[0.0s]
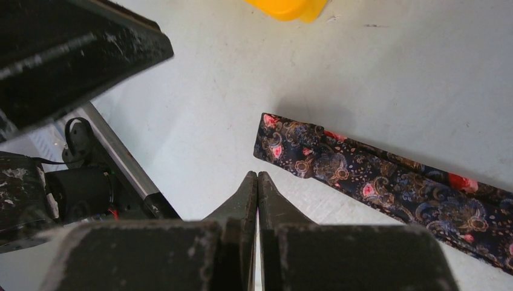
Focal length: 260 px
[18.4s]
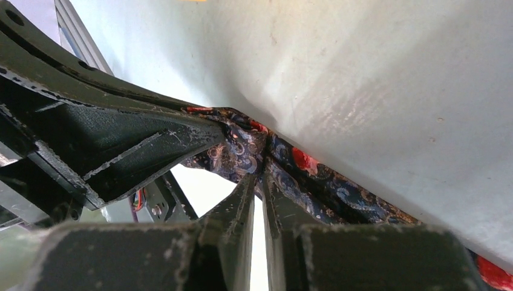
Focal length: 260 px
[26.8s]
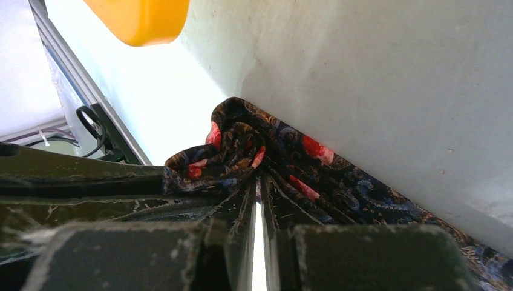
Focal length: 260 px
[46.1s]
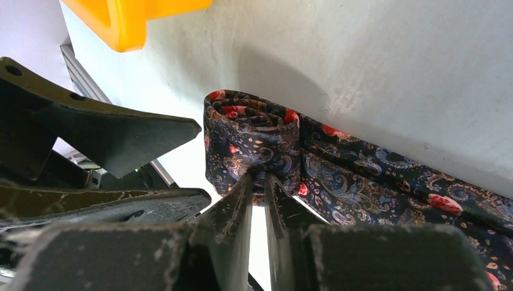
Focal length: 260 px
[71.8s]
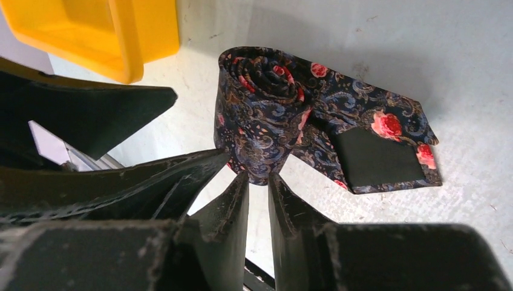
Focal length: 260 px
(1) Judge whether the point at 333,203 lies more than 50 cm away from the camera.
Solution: No
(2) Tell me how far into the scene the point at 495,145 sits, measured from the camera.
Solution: 13.7 cm
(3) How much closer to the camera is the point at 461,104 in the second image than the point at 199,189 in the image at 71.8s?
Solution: 7.9 cm
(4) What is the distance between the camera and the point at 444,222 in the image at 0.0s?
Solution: 17.1 cm
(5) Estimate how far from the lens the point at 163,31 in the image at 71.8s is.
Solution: 21.8 cm
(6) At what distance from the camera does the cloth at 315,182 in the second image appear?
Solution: 13.7 cm
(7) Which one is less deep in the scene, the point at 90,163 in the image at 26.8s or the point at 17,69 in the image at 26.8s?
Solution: The point at 90,163 in the image at 26.8s
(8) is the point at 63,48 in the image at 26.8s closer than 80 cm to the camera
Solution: Yes
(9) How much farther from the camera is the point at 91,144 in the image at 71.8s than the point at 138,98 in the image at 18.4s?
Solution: 4.1 cm
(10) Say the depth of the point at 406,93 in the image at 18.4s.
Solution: 9.9 cm
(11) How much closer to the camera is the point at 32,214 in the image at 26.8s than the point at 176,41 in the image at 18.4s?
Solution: 13.4 cm
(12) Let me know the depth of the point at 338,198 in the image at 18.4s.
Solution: 12.9 cm
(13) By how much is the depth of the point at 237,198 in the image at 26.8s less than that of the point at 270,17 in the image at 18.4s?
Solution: 3.3 cm
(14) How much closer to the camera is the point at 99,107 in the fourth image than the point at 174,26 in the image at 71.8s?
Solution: 5.8 cm
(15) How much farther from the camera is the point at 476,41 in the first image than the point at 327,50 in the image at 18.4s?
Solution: 4.8 cm
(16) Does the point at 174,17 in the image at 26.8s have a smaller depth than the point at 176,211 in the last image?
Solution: Yes
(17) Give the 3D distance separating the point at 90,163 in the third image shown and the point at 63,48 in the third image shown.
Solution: 38.0 cm
